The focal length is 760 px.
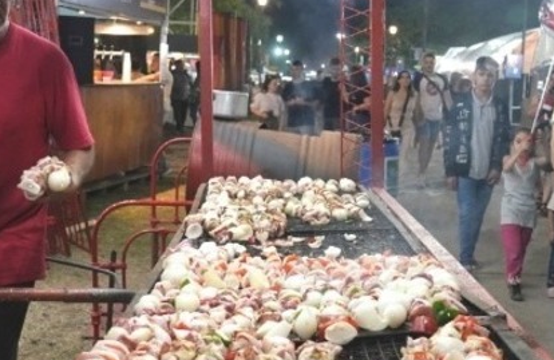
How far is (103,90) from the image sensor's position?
13.2 metres

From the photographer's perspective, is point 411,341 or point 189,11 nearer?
point 411,341

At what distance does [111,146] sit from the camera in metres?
13.7

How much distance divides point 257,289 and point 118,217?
830 centimetres

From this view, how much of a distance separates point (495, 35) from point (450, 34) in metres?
3.83

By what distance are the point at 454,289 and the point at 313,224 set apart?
222 centimetres

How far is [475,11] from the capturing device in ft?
168

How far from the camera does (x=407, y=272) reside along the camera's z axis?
377 cm

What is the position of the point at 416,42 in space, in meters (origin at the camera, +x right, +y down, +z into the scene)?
(10.67, -10.50, 57.34)

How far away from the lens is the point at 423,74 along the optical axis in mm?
15477

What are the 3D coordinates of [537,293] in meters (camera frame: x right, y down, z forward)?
(2.64, 1.15, 7.57)

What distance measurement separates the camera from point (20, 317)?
335 centimetres

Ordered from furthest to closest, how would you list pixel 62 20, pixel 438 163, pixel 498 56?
1. pixel 498 56
2. pixel 438 163
3. pixel 62 20

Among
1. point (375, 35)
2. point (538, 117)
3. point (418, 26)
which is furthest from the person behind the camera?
point (418, 26)

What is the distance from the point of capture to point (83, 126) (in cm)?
351

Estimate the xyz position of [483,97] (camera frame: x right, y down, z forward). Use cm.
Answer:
(223, -90, 809)

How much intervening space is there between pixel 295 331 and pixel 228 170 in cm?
517

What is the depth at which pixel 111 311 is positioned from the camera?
17.3ft

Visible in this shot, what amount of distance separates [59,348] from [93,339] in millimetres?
418

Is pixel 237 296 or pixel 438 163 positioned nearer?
pixel 237 296

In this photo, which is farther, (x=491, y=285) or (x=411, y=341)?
(x=491, y=285)

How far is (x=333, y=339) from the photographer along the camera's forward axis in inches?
122

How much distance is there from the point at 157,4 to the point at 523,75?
9.94 metres
